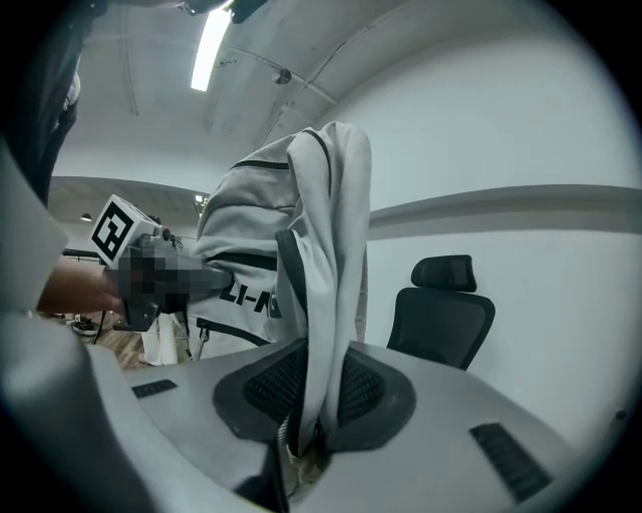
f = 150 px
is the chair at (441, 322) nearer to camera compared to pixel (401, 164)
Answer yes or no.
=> yes
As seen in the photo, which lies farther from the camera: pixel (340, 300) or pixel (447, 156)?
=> pixel (447, 156)
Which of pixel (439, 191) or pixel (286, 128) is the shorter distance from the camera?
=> pixel (439, 191)
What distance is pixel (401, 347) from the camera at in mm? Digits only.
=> 699
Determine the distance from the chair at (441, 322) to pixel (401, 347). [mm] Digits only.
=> 266
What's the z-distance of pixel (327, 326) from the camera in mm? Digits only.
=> 87
